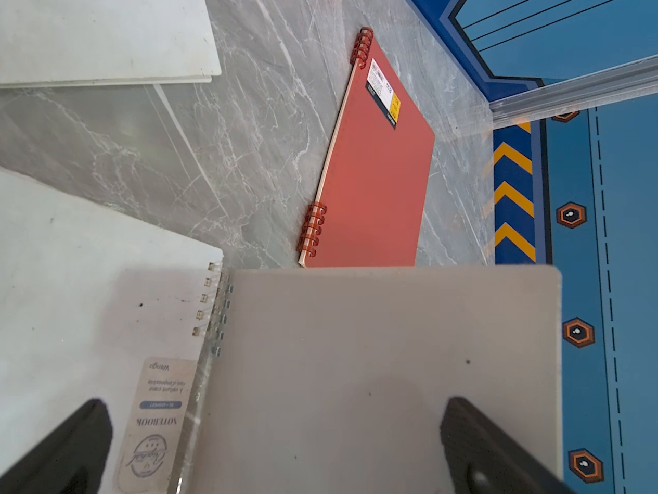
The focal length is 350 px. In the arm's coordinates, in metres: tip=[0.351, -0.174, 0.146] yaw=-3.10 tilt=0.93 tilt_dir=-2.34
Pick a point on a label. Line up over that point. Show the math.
Label: at (155, 420)
Spot straight below the gripper: (112, 343)
Offset right in the picture ≈ 0.025 m
Offset up in the picture ≈ -0.043 m
Picture right, in the arm's axes = (cos(yaw), sin(yaw)) = (cos(-3.10), sin(-3.10)) = (-0.999, -0.042)
Picture up, in the arm's axes = (-sin(yaw), cos(yaw)) = (0.042, -0.999)
Move = offset right × picture right + offset up × picture up = 0.025 × (-0.999, -0.042) + (-0.043) × (0.042, -0.999) = (-0.027, 0.042) m
Target = tip + move = (0.351, -0.174) + (-0.027, 0.042) = (0.324, -0.132) m
Distance to move = √((-0.027)² + 0.042²) = 0.050 m
Lined up to begin with (within 0.02 m)? 0.050 ≥ 0.02, so no
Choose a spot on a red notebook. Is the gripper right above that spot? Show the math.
Red notebook: at (374, 172)
Spot straight below the gripper: (112, 343)
Offset right in the picture ≈ 0.261 m
Offset up in the picture ≈ 0.129 m
Picture right, in the arm's axes = (cos(yaw), sin(yaw)) = (cos(-3.10), sin(-3.10)) = (-0.999, -0.042)
Picture up, in the arm's axes = (-sin(yaw), cos(yaw)) = (0.042, -0.999)
Move = offset right × picture right + offset up × picture up = 0.261 × (-0.999, -0.042) + 0.129 × (0.042, -0.999) = (-0.255, -0.140) m
Target = tip + move = (0.351, -0.174) + (-0.255, -0.140) = (0.096, -0.314) m
Distance to move = √((-0.255)² + (-0.140)²) = 0.291 m
Lined up (within 0.02 m)? 0.291 ≥ 0.02, so no
